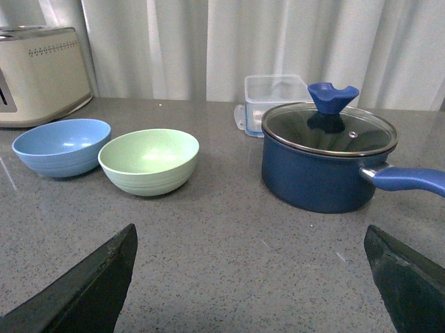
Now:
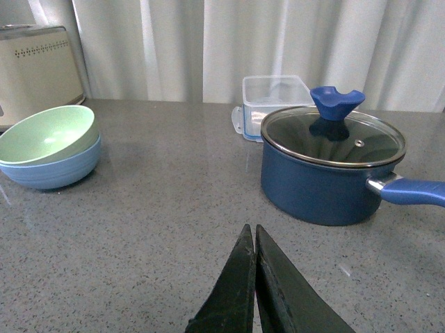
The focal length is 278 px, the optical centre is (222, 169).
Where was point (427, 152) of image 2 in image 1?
[422, 148]
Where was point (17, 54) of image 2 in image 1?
[30, 53]
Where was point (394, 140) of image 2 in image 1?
[386, 132]
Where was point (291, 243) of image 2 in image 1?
[289, 228]
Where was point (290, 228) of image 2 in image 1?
[289, 215]
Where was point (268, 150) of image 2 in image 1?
[268, 142]
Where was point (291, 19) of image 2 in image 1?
[292, 20]
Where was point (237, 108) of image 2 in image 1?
[239, 106]
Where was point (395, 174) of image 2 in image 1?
[387, 164]
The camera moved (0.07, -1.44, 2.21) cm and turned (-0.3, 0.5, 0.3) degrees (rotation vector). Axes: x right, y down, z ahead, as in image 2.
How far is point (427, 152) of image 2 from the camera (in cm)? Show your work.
In image 1: (422, 148)
Lens distortion: small
Without the rotation = (422, 148) rotated by (0.3, -0.5, -0.3) degrees = (418, 146)
Shift in x = 418 - 427 = -9 px, too small to triangulate
Depth by eye ≈ 49.4 cm
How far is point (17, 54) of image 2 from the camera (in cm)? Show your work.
In image 1: (30, 53)
Lens distortion: small
Without the rotation = (30, 53) rotated by (0.3, -0.5, -0.3) degrees = (25, 52)
Shift in x = 25 - 17 = 8 px, too small to triangulate
Depth by eye ≈ 50.9 cm
